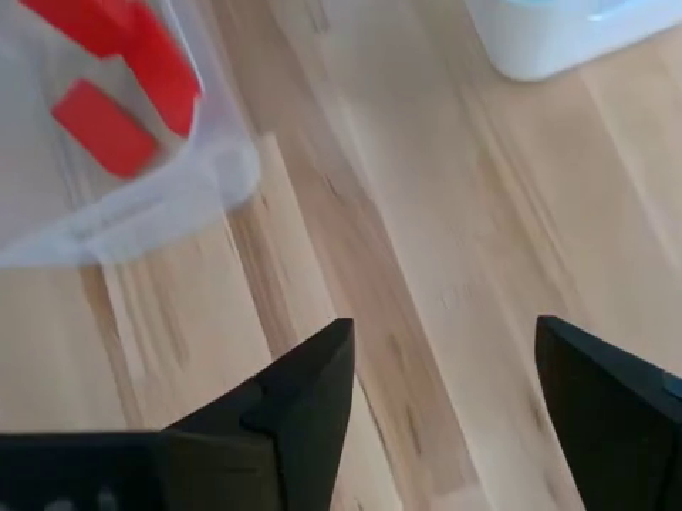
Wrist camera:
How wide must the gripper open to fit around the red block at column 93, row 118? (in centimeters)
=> It measures about 3.2 cm.
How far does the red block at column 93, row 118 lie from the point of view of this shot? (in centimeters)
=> It's 28.3 cm away.
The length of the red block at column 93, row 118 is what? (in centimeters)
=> Probably 6.6 cm.
